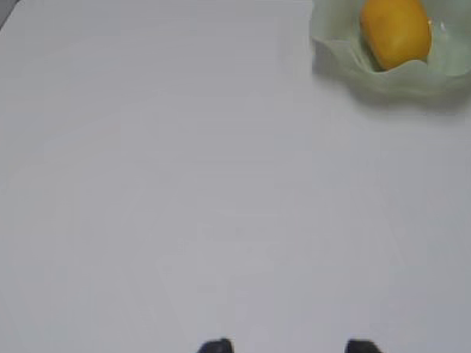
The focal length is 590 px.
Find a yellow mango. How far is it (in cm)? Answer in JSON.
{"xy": [395, 18], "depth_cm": 56.0}
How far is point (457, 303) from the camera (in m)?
0.410
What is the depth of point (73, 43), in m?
0.617
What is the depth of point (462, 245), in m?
0.444
